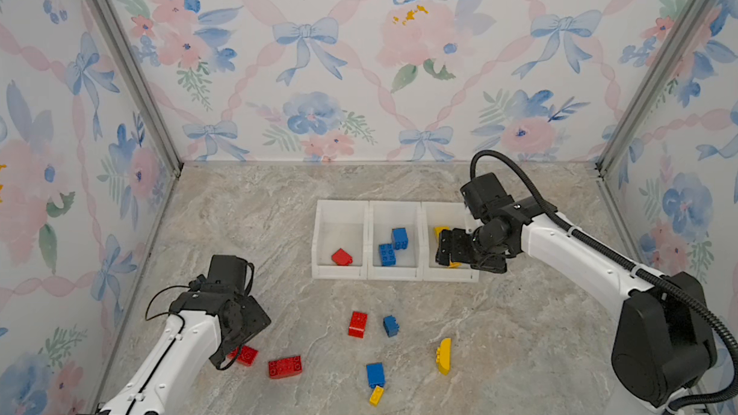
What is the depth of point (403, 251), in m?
1.053
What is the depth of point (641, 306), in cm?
47.8
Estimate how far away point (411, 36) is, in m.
0.990
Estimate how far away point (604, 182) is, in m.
1.243
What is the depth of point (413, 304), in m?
0.972
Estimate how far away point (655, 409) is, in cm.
51.6
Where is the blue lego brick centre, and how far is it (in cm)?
(377, 373), 87.3 cm
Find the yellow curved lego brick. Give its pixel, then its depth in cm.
(445, 351), 87.6 cm
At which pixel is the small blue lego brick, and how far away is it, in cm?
(390, 325), 92.8 cm
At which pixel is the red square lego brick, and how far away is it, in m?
(358, 319), 0.931 m
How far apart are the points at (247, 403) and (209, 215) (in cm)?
47.6
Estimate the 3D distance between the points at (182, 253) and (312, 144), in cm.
43.4
